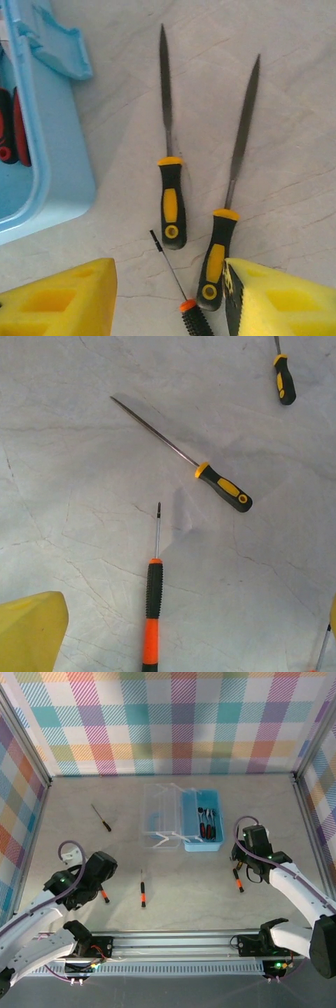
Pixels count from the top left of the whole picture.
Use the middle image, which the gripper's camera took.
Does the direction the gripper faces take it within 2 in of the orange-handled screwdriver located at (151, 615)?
No
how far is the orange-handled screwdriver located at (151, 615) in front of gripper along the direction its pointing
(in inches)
About 3.4 in
